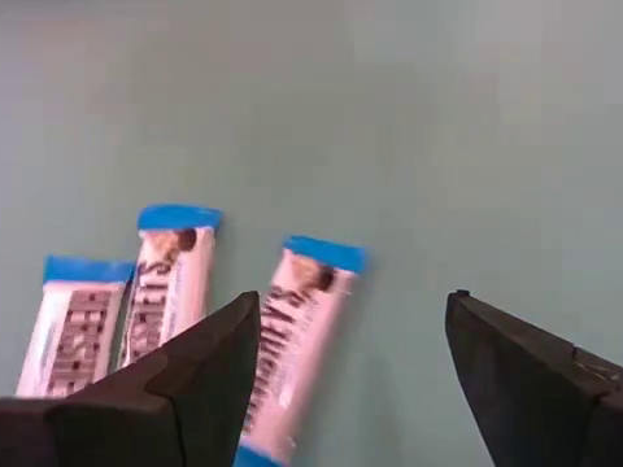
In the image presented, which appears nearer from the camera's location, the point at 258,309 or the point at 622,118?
the point at 258,309

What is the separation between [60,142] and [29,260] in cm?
6.5

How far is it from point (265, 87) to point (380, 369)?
0.515 ft

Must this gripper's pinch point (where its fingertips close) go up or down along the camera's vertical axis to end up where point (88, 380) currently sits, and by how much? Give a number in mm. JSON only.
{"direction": "down", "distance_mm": 32}

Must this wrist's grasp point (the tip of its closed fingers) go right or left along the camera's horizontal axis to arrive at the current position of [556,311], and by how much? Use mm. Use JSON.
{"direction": "right", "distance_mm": 88}

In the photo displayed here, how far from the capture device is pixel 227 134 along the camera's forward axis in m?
0.212

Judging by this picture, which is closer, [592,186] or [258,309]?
[258,309]

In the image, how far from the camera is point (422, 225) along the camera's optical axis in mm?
186

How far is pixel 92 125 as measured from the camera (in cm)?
21.4

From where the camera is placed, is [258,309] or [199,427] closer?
[199,427]

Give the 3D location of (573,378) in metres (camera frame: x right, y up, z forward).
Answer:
(0.039, -0.022, 0.062)

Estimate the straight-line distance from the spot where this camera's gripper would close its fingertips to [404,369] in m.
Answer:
0.060

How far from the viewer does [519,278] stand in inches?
6.87

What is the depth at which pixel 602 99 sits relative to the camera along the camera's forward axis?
22.9 centimetres

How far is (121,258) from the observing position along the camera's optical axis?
17.7 centimetres

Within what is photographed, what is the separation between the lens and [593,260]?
179 millimetres

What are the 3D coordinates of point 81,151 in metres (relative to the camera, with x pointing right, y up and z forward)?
(-0.113, 0.040, 0.206)

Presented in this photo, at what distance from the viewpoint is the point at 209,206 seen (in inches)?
7.49

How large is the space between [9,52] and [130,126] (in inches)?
3.85

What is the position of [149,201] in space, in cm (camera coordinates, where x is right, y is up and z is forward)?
(-7.4, 1.4, 19.2)

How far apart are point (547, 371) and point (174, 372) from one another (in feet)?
0.192

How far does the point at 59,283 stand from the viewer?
163 millimetres

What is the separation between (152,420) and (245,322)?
0.039 meters

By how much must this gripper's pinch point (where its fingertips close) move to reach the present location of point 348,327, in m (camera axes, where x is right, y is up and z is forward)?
(0.003, -0.016, 0.054)

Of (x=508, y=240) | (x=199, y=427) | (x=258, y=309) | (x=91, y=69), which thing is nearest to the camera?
(x=199, y=427)

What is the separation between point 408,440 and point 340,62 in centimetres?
19.4

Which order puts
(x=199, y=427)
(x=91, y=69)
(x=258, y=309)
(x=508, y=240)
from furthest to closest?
(x=91, y=69) > (x=508, y=240) > (x=258, y=309) > (x=199, y=427)
